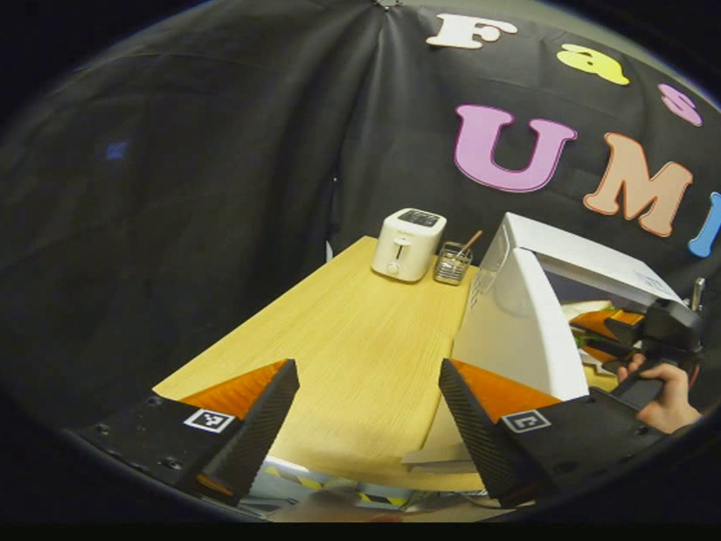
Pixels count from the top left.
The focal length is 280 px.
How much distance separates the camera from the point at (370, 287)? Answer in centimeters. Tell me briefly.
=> The range from the camera to the point at (370, 287) is 62.8 cm.
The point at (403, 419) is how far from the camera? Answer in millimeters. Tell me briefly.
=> Relative to the camera, the point at (403, 419) sits at a depth of 333 mm.
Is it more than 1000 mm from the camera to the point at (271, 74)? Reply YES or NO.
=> NO
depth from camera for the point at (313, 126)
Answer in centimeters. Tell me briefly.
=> Measured from the camera, the point at (313, 126) is 61.6 cm away.
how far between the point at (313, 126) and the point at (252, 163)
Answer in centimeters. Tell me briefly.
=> Measured point to point, the point at (313, 126) and the point at (252, 163) are 21.3 cm apart.
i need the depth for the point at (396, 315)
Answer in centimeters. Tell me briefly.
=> Relative to the camera, the point at (396, 315) sits at a depth of 55.0 cm.
